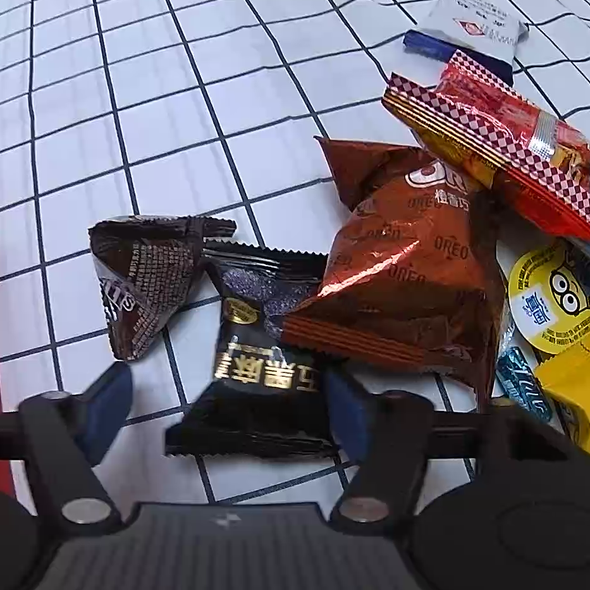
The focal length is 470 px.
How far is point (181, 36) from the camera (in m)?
0.252
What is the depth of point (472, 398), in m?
0.156
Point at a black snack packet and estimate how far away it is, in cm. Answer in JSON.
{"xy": [264, 406], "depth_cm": 13.4}
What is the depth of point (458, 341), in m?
0.135
